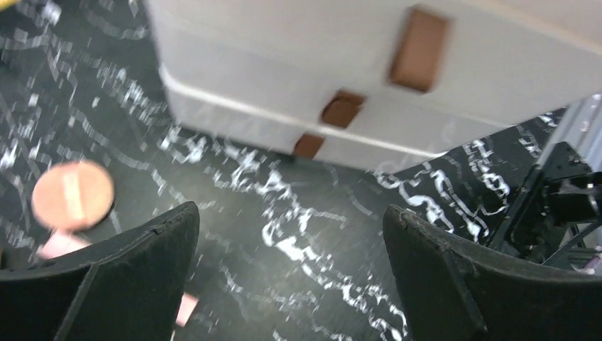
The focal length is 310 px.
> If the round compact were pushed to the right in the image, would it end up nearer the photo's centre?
yes
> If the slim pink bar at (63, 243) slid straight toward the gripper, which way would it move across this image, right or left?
right
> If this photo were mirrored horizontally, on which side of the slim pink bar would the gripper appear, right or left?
left
